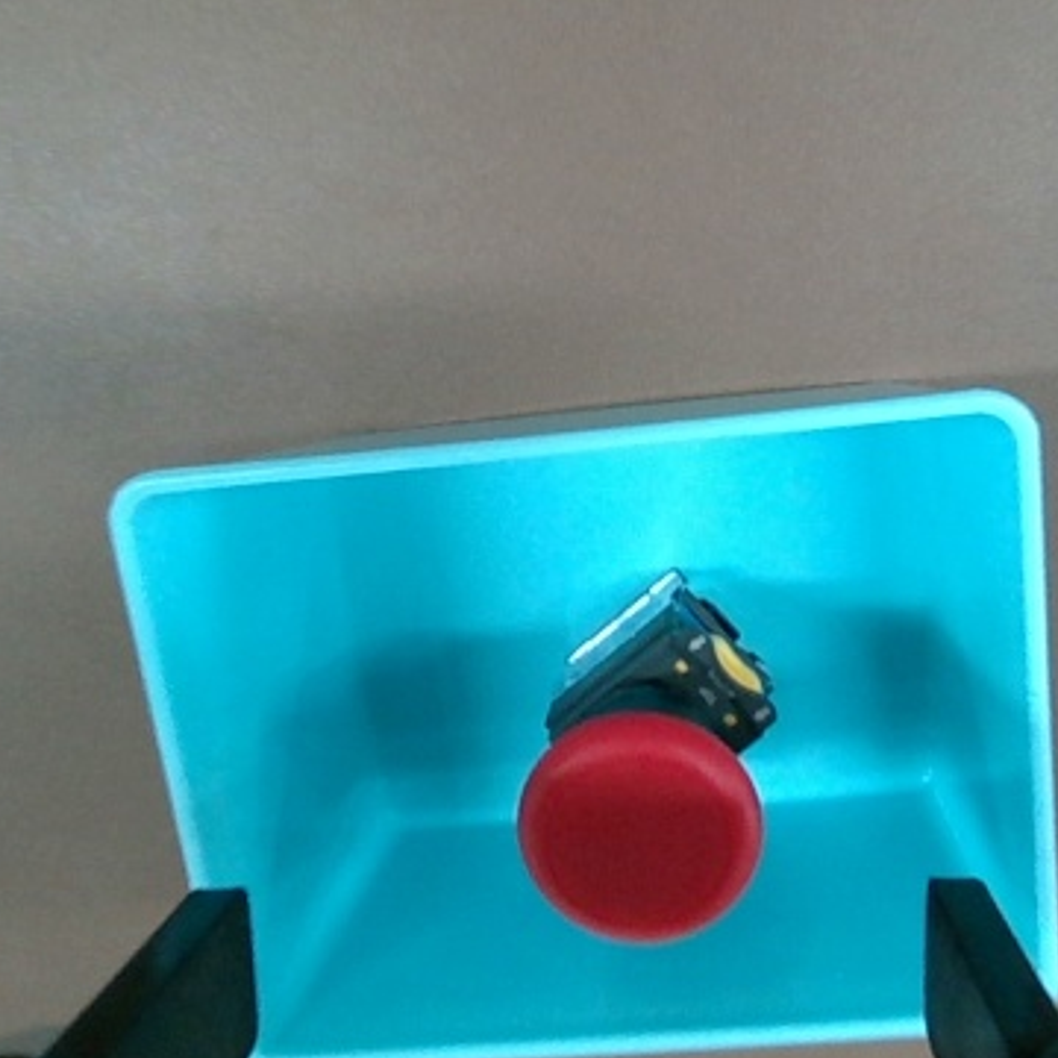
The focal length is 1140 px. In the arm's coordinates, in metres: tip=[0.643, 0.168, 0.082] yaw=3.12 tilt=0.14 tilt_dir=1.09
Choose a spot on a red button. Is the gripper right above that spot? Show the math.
Red button: pixel (642, 812)
Going straight down, the gripper lands at: (604, 869)
Error right in the image ≈ 0.006 m
Error up in the image ≈ 0.010 m
Image right, in the arm's axes = (cos(yaw), sin(yaw)) = (cos(3.12), sin(3.12)) = (-1.000, 0.022)
Image up, in the arm's axes = (-sin(yaw), cos(yaw)) = (-0.022, -1.000)
Move = error right × image right + error up × image up = 0.006 × (-1.000, 0.022) + 0.010 × (-0.022, -1.000) = (-0.006, -0.010) m
New position = tip + move = (0.643, 0.168) + (-0.006, -0.010) = (0.637, 0.158) m
Length of the move = √((-0.006)² + (-0.010)²) = 0.012 m
Lined up (within 0.02 m)? 0.012 < 0.02, so yes
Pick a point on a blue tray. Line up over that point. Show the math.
Blue tray: pixel (360, 615)
Going straight down, the gripper lands at: (604, 869)
Error right in the image ≈ -0.062 m
Error up in the image ≈ 0.015 m
Image right, in the arm's axes = (cos(yaw), sin(yaw)) = (cos(3.12), sin(3.12)) = (-1.000, 0.022)
Image up, in the arm's axes = (-sin(yaw), cos(yaw)) = (-0.022, -1.000)
Move = error right × image right + error up × image up = -0.062 × (-1.000, 0.022) + 0.015 × (-0.022, -1.000) = (0.062, -0.016) m
New position = tip + move = (0.643, 0.168) + (0.062, -0.016) = (0.705, 0.152) m
Length of the move = √(0.062² + (-0.016)²) = 0.064 m
Lined up before the move (within 0.02 m)? 0.064 ≥ 0.02, so no
